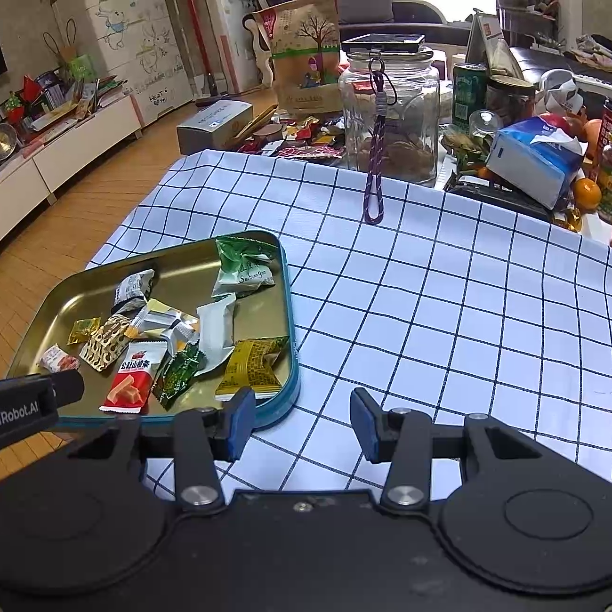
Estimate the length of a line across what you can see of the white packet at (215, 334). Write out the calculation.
True size ≈ 2.9 cm
Endpoints: (199, 334), (232, 335)
Apparent size = sqrt((232 - 199)^2 + (335 - 334)^2) = 33 px
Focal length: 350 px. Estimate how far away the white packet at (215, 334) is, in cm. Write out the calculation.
Depth = focal length * true size / apparent size = 350 * 2.9 / 33 = 30.8 cm
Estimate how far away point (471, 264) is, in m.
0.327
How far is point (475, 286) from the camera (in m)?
0.312
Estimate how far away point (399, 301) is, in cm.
31.5
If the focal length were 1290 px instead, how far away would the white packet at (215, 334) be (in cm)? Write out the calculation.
Depth = focal length * true size / apparent size = 1290 * 2.9 / 33 = 113.4 cm
